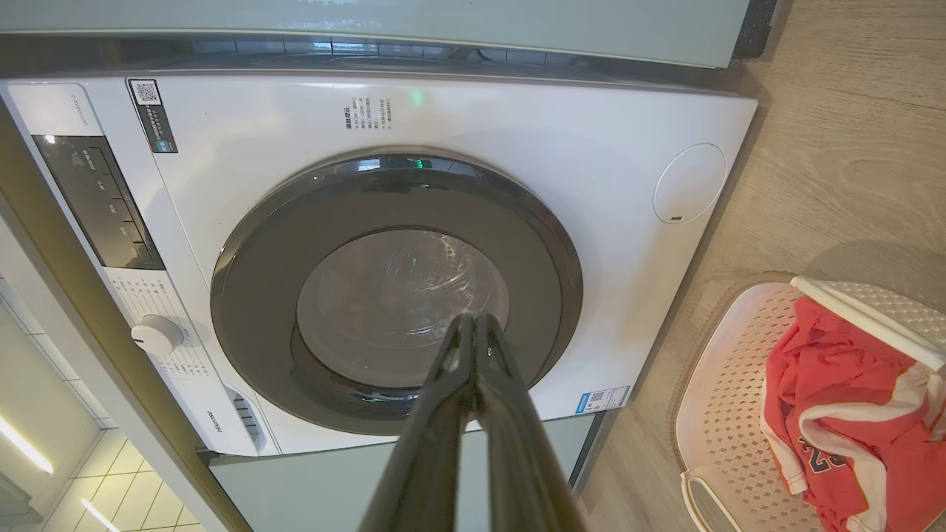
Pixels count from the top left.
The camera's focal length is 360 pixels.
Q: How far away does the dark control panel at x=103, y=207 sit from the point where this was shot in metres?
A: 0.396 m.
